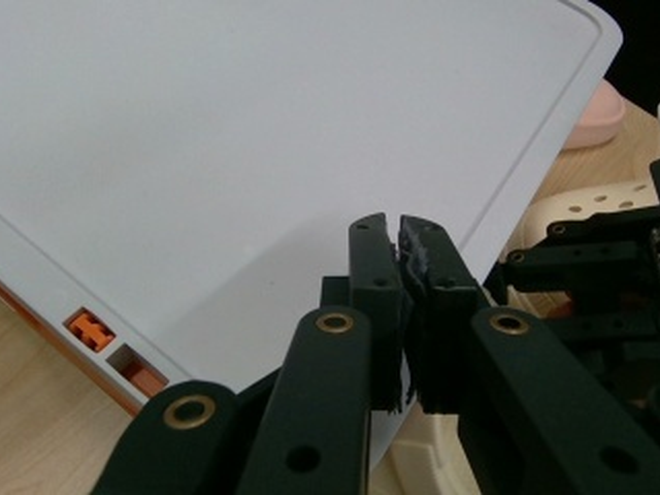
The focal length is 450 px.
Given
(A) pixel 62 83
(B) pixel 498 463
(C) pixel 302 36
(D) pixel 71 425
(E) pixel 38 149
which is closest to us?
(B) pixel 498 463

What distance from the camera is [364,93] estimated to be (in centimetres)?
15.8

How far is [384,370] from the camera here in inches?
3.16

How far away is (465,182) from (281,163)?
0.197 feet

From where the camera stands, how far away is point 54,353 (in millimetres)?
248

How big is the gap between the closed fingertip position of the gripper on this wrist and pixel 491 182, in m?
0.059

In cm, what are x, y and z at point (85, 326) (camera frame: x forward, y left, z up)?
(9.9, 5.3, -1.7)

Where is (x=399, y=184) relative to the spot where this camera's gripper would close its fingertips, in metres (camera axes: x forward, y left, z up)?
(0.027, -0.007, 0.026)

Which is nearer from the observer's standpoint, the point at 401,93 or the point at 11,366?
the point at 401,93

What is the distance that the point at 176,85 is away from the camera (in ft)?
0.489

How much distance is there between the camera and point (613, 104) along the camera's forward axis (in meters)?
0.417

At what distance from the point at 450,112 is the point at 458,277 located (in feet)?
0.322

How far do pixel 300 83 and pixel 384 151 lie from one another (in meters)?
0.039

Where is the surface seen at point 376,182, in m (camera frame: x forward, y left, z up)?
(0.138, -0.015, 0.020)

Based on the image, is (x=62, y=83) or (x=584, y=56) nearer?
(x=62, y=83)

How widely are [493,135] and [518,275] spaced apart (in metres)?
0.069

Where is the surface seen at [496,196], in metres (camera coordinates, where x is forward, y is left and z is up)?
(0.140, -0.053, 0.016)

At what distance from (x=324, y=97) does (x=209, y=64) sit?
4.1cm

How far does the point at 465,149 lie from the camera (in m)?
0.153

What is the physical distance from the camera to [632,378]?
0.496 ft

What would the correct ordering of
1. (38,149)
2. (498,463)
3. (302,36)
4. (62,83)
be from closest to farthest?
(498,463)
(38,149)
(62,83)
(302,36)

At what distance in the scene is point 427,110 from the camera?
158mm

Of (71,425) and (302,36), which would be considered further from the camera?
(71,425)

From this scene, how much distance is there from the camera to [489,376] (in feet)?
0.211

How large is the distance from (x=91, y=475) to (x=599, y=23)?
0.320 m

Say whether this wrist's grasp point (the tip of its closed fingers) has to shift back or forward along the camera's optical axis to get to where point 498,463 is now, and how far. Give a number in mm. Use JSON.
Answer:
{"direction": "back", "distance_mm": 45}

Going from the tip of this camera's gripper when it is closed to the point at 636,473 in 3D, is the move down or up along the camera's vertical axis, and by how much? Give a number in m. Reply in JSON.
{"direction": "down", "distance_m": 0.017}
